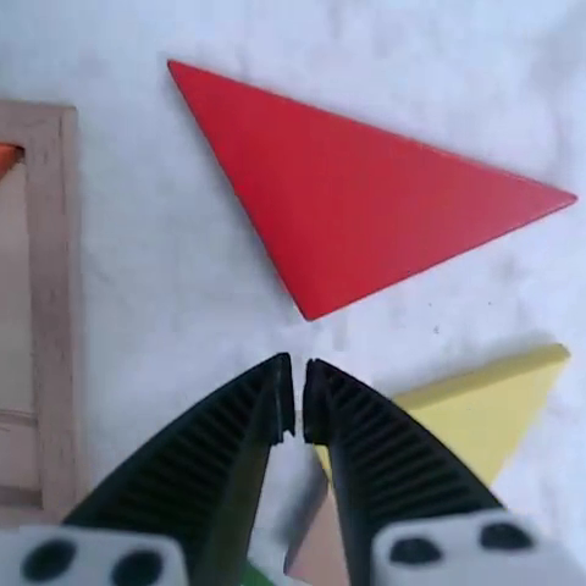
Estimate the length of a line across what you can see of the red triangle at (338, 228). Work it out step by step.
True span ≈ 4.7 cm
Edges: (308, 320), (373, 126)
Span in pixels = sqrt((373 - 308)^2 + (320 - 126)^2) = 205 px
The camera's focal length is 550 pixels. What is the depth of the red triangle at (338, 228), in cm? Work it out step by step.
Depth = focal length * true span / span in pixels = 550 * 4.7 / 205 = 12.6 cm
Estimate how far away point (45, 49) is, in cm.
12.6
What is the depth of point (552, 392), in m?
0.143
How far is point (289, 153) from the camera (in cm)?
12.1
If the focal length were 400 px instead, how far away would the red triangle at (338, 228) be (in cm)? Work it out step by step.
Depth = focal length * true span / span in pixels = 400 * 4.7 / 205 = 9.2 cm
